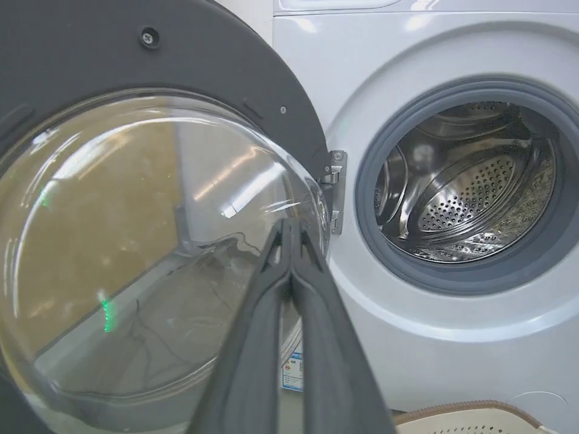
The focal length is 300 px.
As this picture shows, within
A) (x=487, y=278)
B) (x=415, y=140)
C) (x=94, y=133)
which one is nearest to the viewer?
(x=94, y=133)

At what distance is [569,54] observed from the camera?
13.00 inches

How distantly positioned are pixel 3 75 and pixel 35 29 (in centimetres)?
3.6

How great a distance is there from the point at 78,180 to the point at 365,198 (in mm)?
371

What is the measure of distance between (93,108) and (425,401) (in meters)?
0.69

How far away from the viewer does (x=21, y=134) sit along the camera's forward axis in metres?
0.19

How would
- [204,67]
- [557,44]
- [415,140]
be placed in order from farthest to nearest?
[415,140] > [557,44] > [204,67]

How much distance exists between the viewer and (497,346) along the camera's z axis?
0.48 m

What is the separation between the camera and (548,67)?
1.123 feet

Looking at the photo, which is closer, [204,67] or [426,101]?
[204,67]

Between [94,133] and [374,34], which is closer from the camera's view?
[94,133]

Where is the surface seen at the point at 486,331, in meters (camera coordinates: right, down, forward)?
(0.332, 0.196, 0.488)

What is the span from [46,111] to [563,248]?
629 mm

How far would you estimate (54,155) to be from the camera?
0.20 metres

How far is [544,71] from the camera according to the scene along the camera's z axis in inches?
13.59

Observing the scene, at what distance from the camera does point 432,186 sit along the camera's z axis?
30.50 inches

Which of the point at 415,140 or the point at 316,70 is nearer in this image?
the point at 316,70

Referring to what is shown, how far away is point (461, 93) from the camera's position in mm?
378

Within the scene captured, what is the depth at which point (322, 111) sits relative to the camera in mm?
413

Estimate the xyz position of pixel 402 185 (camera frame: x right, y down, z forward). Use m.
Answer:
(0.306, -0.085, 0.798)

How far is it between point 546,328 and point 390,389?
0.29m

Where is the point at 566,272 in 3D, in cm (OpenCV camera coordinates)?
(42.4, 8.6, 42.9)

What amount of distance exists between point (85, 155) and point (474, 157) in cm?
79.8
